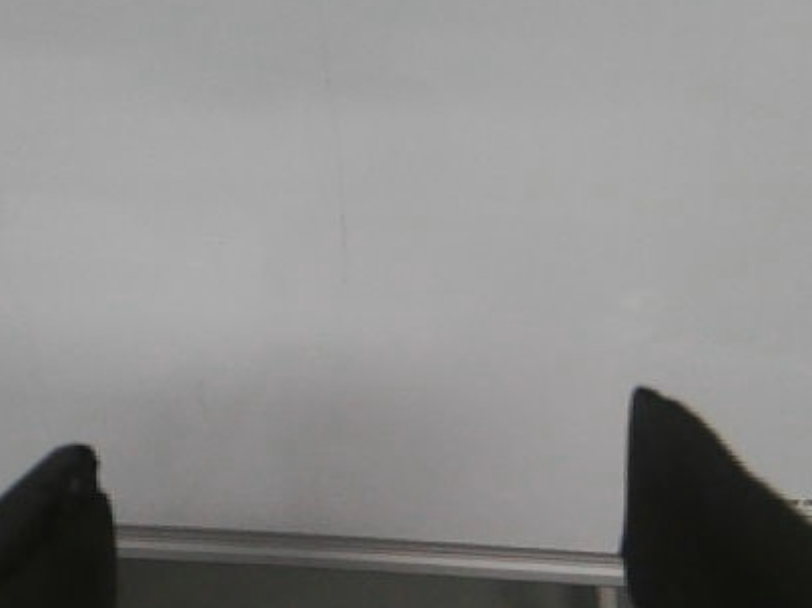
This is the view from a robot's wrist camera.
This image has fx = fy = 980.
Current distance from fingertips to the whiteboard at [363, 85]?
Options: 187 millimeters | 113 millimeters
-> 187 millimeters
